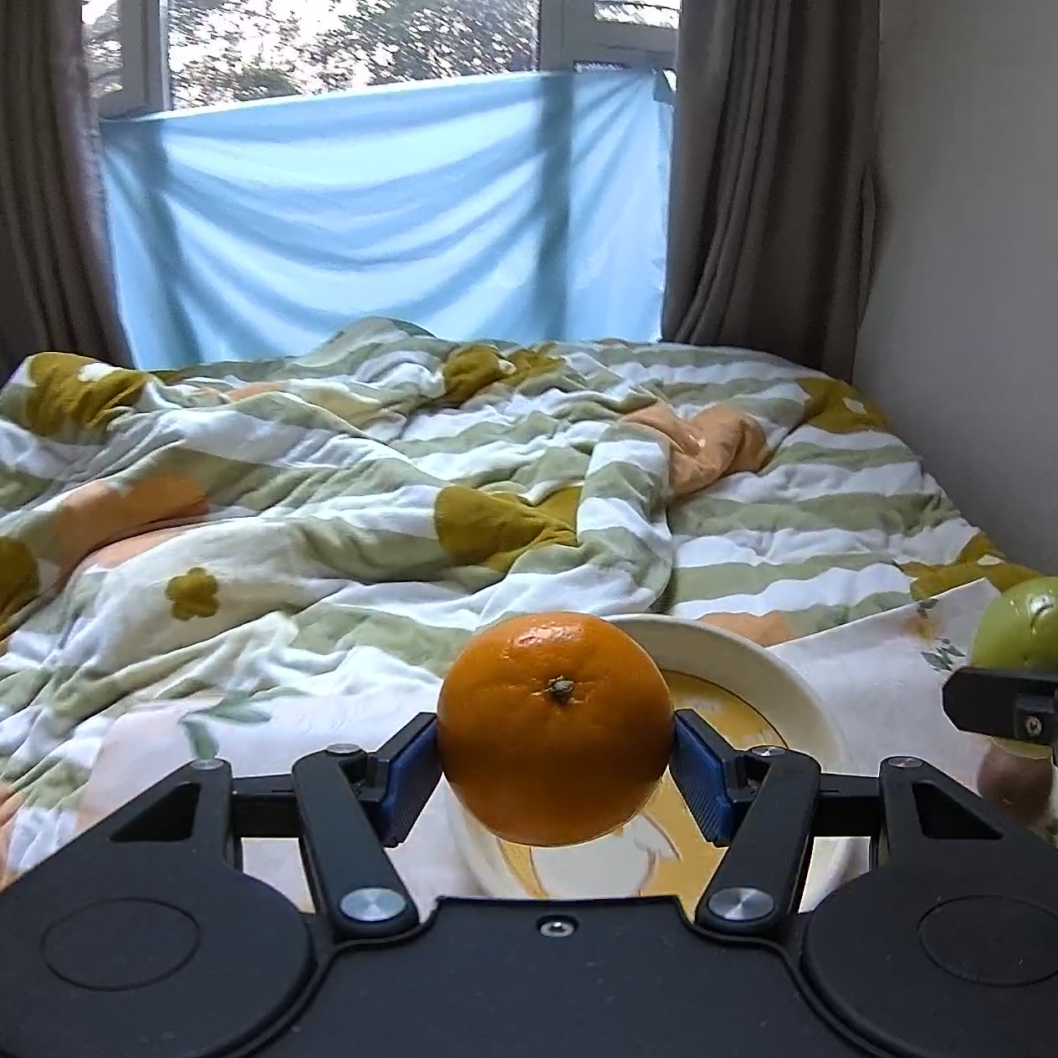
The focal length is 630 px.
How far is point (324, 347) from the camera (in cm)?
111.7
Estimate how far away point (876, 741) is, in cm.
32.5
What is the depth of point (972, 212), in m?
0.76
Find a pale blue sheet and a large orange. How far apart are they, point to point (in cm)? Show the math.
Pale blue sheet: pixel (498, 205), depth ≈ 120.3 cm
Large orange: pixel (554, 710), depth ≈ 12.4 cm
Gap in the image plane ≈ 87.4 cm
Depth gap = 120.3 − 12.4 = 107.9 cm
Total distance = √(gap in the image plane² + depth gap²) = √(87.4² + 107.9²) = 138.9 cm
